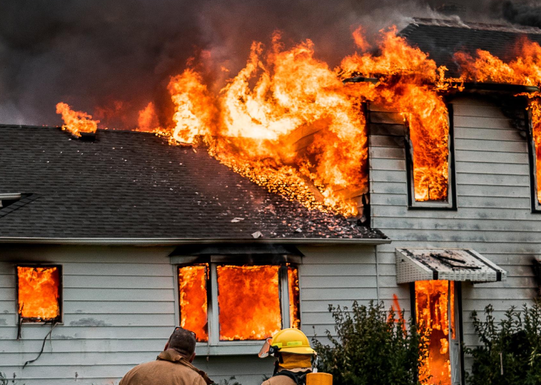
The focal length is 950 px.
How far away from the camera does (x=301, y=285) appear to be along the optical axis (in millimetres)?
17068

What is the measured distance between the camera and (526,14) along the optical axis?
2243 centimetres

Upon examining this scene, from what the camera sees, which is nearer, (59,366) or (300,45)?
(59,366)

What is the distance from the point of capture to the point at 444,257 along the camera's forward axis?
1769 centimetres

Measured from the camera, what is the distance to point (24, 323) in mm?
15195

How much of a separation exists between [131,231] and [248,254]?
206 centimetres

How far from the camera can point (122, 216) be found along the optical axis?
1636 centimetres

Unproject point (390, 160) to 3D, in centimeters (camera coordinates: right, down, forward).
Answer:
(222, -59, 1802)

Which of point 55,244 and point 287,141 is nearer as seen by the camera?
point 55,244

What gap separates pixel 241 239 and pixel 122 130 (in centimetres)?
549

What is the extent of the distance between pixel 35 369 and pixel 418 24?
11.2 metres

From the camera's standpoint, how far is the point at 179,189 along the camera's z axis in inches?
704

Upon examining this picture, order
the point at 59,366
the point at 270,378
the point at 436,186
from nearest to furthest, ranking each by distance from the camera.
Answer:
the point at 270,378 → the point at 59,366 → the point at 436,186

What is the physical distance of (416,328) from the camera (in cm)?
1661

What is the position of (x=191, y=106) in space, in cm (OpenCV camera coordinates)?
(-167, -179, 1993)

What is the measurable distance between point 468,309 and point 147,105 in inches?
320

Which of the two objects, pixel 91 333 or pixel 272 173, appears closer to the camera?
pixel 91 333

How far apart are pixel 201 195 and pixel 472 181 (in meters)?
5.19

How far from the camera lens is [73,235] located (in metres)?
15.3

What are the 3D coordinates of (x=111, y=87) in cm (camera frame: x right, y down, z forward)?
(-353, -233, 2105)

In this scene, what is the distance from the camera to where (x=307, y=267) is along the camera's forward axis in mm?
17174

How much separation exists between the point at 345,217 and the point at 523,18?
7749mm

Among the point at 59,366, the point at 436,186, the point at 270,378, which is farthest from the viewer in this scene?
the point at 436,186
